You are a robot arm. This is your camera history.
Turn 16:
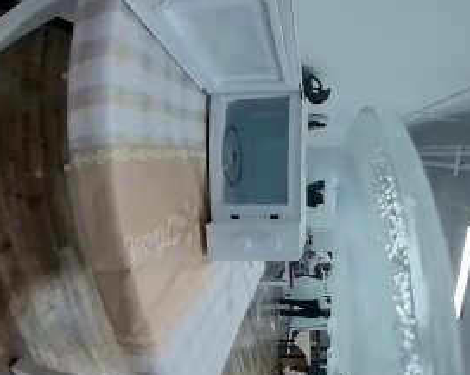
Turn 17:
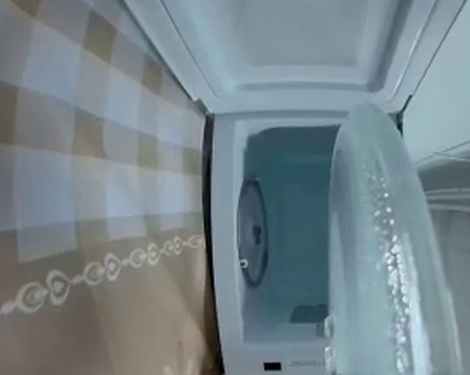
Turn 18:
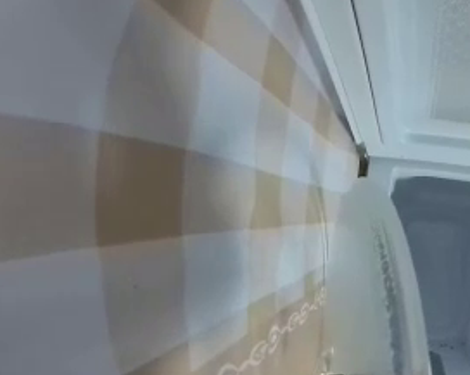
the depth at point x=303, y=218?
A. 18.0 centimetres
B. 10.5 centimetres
A
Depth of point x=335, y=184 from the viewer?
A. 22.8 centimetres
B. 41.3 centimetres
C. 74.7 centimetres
A
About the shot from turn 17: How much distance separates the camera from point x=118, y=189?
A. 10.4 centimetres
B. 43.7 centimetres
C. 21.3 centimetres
C
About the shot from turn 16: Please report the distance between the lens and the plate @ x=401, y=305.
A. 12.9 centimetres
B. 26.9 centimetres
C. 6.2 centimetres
C
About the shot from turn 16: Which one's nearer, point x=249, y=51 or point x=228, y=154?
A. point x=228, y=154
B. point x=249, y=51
B
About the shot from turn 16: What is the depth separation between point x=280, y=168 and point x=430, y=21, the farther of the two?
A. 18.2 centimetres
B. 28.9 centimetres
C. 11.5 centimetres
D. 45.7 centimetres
A
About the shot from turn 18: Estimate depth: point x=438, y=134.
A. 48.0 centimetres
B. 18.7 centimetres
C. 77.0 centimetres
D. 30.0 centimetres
B
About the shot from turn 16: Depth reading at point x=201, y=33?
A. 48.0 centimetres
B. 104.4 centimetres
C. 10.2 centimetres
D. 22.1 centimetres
A
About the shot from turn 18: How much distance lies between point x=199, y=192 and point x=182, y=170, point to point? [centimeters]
1.1 centimetres
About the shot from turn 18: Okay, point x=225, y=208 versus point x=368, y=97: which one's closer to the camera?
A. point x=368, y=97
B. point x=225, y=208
B
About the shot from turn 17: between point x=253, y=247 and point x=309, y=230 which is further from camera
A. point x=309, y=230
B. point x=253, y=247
A
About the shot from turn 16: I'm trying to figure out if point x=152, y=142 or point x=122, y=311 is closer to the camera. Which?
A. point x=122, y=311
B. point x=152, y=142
A
